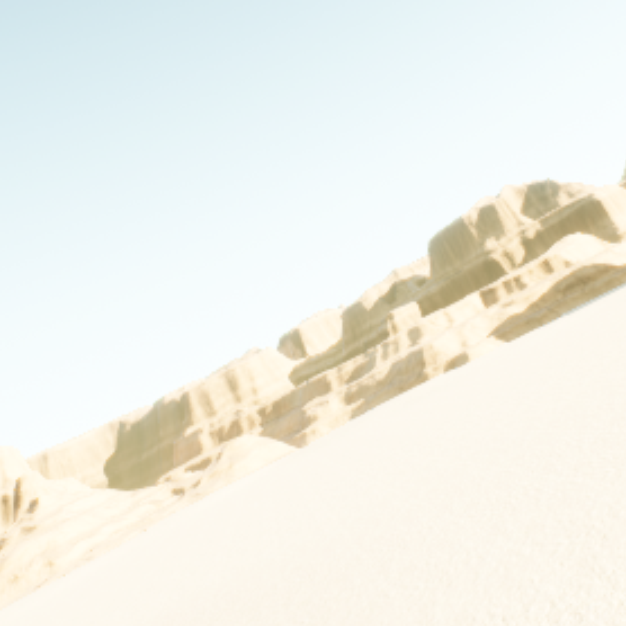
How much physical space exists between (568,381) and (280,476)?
4441 cm

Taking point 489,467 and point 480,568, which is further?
point 489,467

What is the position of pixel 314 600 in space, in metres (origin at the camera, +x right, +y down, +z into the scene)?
(0.17, 7.30, 21.40)

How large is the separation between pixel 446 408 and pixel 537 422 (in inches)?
1010

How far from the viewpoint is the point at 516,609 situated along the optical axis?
1333cm

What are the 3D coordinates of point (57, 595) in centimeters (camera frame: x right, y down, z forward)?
(-2185, 2339, 7199)

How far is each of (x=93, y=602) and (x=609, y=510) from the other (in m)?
42.1

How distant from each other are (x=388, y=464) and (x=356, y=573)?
19545 millimetres

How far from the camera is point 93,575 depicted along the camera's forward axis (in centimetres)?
7375

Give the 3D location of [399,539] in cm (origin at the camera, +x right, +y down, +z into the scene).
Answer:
(266, 630, 2290)

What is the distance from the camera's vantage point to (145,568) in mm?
54701

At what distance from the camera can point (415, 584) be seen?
58.5ft

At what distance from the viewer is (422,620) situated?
15341mm

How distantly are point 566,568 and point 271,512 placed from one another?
118 ft

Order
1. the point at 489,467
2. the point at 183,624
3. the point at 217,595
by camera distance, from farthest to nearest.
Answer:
the point at 217,595
the point at 183,624
the point at 489,467

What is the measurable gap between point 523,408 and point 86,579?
51002 millimetres

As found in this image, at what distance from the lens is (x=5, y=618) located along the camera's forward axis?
73.6 metres

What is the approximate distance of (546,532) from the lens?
53.4 feet

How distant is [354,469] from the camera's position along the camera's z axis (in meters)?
47.5

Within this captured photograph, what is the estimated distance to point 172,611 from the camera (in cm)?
3174

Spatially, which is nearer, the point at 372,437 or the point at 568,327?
the point at 372,437

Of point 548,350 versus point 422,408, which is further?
point 422,408

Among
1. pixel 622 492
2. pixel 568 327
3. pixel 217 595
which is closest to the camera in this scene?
pixel 622 492
